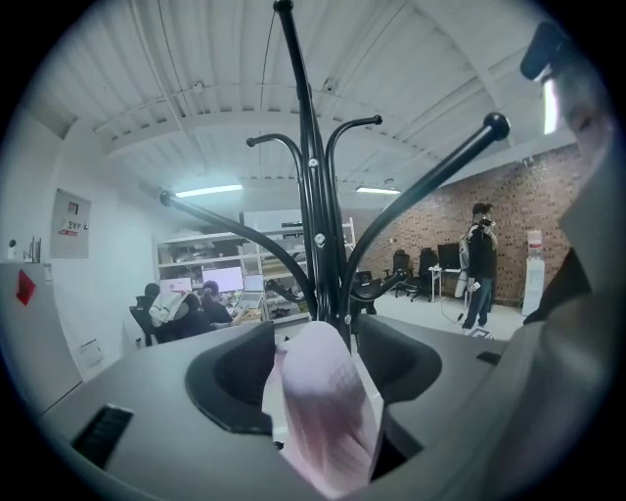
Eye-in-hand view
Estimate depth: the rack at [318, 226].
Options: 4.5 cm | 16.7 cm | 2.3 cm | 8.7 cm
16.7 cm
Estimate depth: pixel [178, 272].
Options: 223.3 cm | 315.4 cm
223.3 cm
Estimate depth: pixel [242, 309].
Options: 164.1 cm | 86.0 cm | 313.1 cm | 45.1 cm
164.1 cm
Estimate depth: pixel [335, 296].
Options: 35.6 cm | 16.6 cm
16.6 cm
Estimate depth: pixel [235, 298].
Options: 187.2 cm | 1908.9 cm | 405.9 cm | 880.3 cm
187.2 cm
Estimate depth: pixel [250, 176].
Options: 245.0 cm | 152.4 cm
245.0 cm
